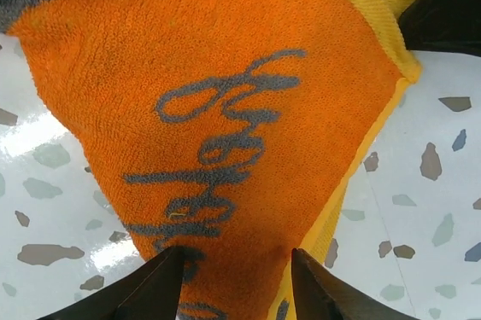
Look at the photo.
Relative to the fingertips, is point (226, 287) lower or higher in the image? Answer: lower
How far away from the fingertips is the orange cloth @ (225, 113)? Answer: 61 millimeters
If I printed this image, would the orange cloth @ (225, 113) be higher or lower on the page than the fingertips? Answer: higher
